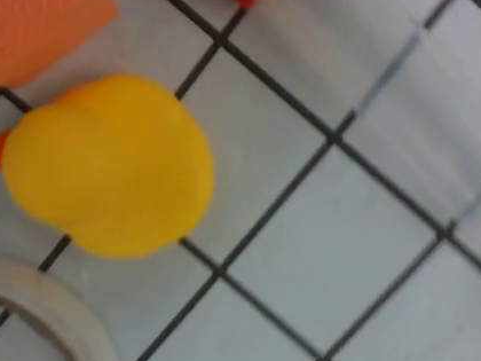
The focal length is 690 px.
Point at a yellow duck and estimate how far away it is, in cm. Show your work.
Position in the image: (107, 164)
Edge pixels: (30, 214), (199, 126)
Size in pixels = √((199 - 30)² + (214 - 126)²) = 191 px
Actual size ≈ 4.8 cm
Distance = focal length × actual size / size in pixels = 690 × 4.8 / 191 = 17.3 cm
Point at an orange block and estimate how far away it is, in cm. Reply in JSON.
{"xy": [2, 36], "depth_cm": 15.5}
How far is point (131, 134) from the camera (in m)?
0.17
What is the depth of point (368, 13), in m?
0.18
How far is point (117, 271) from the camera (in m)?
0.20
